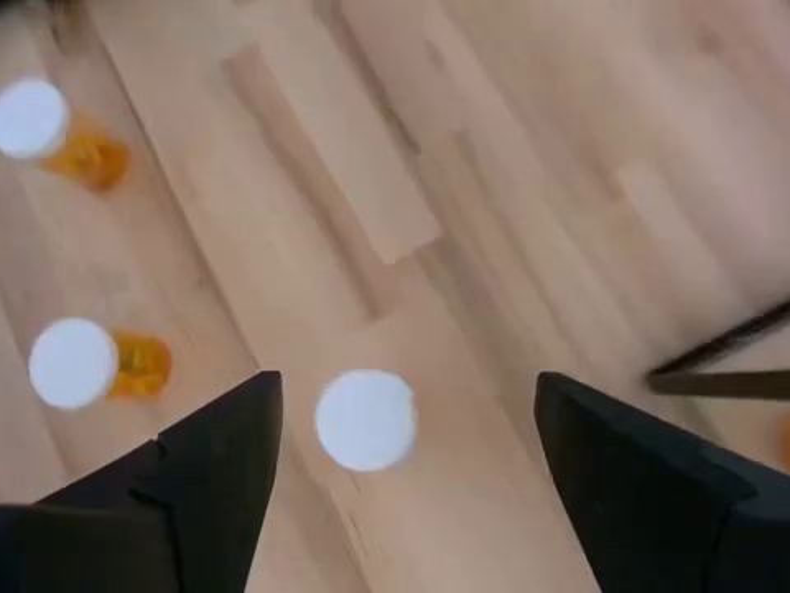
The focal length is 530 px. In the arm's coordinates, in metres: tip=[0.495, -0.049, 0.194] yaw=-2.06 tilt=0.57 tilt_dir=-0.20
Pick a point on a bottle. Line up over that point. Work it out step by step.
Bottle: at (41, 132)
Spot straight below the gripper: (448, 398)
Error right in the picture ~ -0.219 m
Error up in the picture ~ 0.145 m
Picture right, in the arm's axes = (cos(yaw), sin(yaw)) = (cos(-2.06), sin(-2.06)) = (-0.470, -0.883)
Picture up, in the arm's axes = (-sin(yaw), cos(yaw)) = (0.883, -0.470)
Move = error right * picture right + error up * picture up = -0.219 * (-0.470, -0.883) + 0.145 * (0.883, -0.470) = (0.231, 0.125) m
New position = tip + move = (0.495, -0.049) + (0.231, 0.125) = (0.726, 0.076) m
Distance to move = sqrt(0.231**2 + 0.125**2) = 0.263 m
Lined up to begin with (within 0.02 m)? 0.263 >= 0.02, so no
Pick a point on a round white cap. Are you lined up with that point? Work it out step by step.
Round white cap: at (366, 410)
Spot straight below the gripper: (448, 398)
Error right in the picture ~ -0.035 m
Error up in the picture ~ -0.006 m
Picture right, in the arm's axes = (cos(yaw), sin(yaw)) = (cos(-2.06), sin(-2.06)) = (-0.470, -0.883)
Picture up, in the arm's axes = (-sin(yaw), cos(yaw)) = (0.883, -0.470)
Move = error right * picture right + error up * picture up = -0.035 * (-0.470, -0.883) + (-0.006) * (0.883, -0.470) = (0.011, 0.034) m
New position = tip + move = (0.495, -0.049) + (0.011, 0.034) = (0.506, -0.015) m
Distance to move = sqrt(0.011**2 + 0.034**2) = 0.036 m
Lined up (within 0.02 m)? 0.036 >= 0.02, so no
